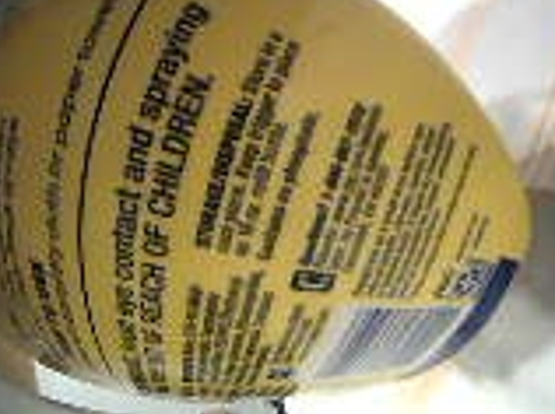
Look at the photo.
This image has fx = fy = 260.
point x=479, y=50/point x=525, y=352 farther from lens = point x=479, y=50
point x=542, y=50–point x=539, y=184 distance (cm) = 6
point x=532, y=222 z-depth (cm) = 5
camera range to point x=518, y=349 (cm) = 5
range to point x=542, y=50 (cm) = 6
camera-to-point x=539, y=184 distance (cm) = 5
